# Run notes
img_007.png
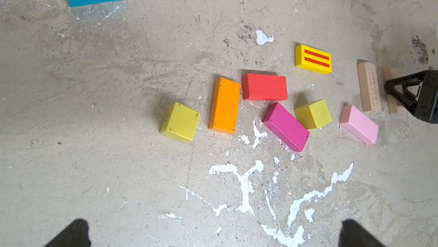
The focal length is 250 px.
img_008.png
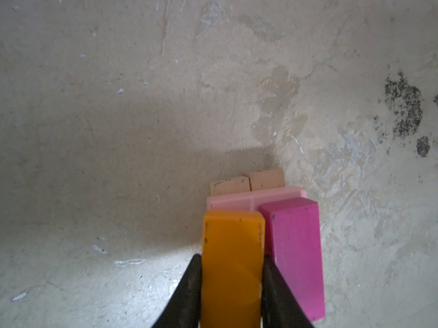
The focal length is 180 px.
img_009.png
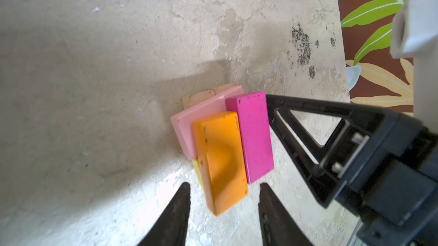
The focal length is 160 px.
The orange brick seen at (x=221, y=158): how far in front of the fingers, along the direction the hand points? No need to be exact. 16 mm
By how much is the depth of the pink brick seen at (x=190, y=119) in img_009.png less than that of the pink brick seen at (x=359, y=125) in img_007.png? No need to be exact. 268 mm
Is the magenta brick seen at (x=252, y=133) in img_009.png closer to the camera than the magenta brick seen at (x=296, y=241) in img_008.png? no
